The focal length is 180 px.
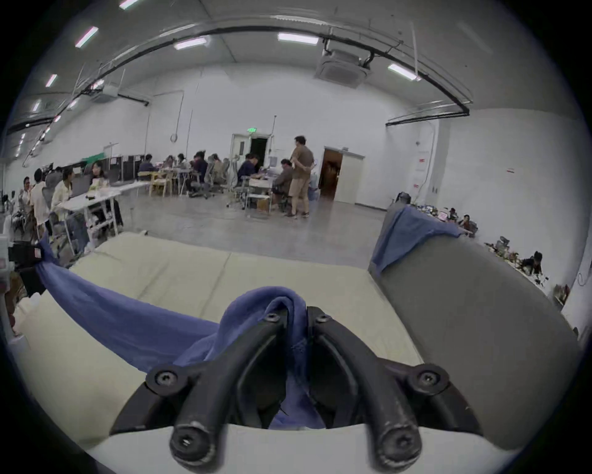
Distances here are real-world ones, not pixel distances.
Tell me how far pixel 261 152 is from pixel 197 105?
357.4 cm

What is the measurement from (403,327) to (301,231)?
8.525ft

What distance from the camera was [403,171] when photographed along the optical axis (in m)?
6.516

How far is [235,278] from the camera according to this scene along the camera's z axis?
868 millimetres

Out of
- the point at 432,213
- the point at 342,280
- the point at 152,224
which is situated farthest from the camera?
the point at 432,213

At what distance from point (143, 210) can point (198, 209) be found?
133.0cm

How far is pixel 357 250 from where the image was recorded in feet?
9.304

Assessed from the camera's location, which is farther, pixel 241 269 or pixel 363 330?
pixel 241 269

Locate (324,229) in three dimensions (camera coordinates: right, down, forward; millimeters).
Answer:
(576, -157, 3533)

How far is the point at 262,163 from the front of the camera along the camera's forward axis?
247.57 inches

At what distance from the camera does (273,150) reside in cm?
611.3

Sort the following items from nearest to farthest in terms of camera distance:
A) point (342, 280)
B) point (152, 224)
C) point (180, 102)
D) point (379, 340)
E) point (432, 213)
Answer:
1. point (379, 340)
2. point (342, 280)
3. point (152, 224)
4. point (432, 213)
5. point (180, 102)

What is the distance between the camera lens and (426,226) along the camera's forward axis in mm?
645

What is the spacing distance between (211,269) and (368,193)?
7315 millimetres

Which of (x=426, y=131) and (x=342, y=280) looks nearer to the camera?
(x=342, y=280)

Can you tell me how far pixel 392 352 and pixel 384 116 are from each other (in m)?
8.192

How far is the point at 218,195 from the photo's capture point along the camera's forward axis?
4702mm

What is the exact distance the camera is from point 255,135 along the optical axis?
5.831m

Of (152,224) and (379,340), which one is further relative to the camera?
(152,224)

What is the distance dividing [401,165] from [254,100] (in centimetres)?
668.4

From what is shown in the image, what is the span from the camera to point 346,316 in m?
0.739

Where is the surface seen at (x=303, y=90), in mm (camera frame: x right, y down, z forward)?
(305, -5625, 5216)

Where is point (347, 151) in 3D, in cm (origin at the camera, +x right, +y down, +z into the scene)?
(203.9, -338.9, 624.5)
